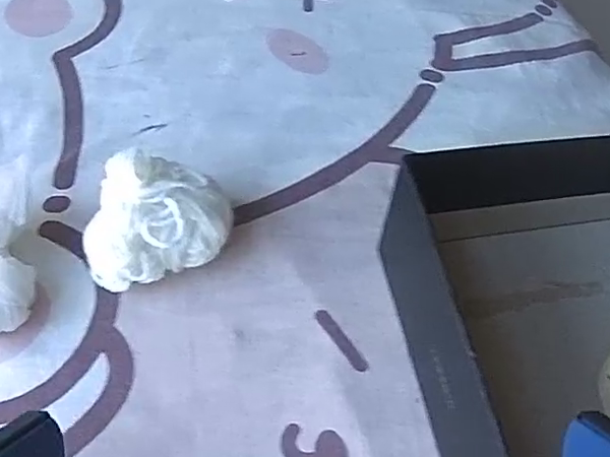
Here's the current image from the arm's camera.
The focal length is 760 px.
How should the white yarn ball at (165,218) be displaced, using the camera's left/right, up/down and forward/back directions, so that it sits where the black box at (527,227) is? (in centimeters)
=> 17.5 centimetres right, then 0.3 centimetres down, then 5.2 centimetres forward.
Is a finger opening of 2.8 centimetres too small for the white yarn ball?
=> Yes.
